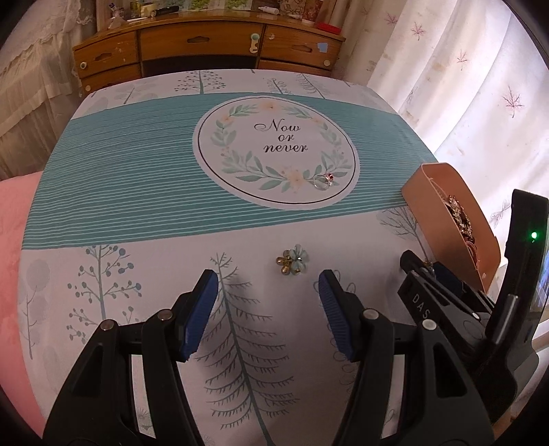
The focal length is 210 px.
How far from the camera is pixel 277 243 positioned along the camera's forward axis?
17.2cm

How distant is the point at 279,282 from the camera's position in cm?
15.5

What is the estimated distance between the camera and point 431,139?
472 millimetres

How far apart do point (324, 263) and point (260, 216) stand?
2.66 inches

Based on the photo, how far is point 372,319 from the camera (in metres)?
0.069

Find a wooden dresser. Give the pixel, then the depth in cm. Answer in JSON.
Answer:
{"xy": [206, 45], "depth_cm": 60.4}

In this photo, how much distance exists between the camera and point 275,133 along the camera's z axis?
0.245 meters

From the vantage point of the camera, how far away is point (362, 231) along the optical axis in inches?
7.60

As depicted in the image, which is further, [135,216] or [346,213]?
[346,213]

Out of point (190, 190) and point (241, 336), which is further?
point (190, 190)

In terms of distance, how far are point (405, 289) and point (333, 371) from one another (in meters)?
0.082

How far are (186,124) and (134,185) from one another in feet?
0.343

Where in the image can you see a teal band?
[137,172]

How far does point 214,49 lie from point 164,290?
0.884 m

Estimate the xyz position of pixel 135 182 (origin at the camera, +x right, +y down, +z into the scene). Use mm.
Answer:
(-132, -33, 177)

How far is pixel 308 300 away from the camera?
151 millimetres

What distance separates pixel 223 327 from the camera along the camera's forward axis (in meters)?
0.130

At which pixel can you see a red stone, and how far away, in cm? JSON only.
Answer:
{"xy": [324, 180], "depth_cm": 21.8}

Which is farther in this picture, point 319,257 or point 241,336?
point 319,257

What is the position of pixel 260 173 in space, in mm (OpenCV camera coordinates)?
(-8, -41, 207)
